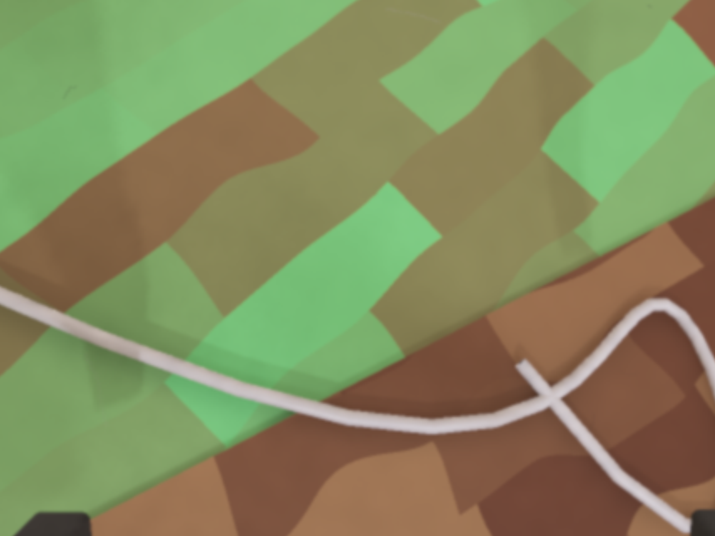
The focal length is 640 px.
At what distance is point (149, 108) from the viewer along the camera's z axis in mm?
187

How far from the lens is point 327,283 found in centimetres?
17.8

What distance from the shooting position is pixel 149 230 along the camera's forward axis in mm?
175

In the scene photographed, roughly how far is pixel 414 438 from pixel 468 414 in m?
0.016

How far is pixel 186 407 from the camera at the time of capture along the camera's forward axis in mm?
162

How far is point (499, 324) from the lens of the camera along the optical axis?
0.593 feet

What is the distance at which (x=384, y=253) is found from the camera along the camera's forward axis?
18.4 cm

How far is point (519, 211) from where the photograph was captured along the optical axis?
196 mm

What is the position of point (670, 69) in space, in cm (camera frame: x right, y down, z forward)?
(11.6, -7.4, 22.6)

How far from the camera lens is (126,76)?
189 mm

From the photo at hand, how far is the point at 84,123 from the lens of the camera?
0.182 meters

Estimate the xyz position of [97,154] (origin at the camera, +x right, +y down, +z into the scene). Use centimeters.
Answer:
(-7.1, -3.1, 17.9)

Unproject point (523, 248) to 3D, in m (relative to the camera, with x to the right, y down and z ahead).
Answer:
(0.051, -0.006, 0.192)
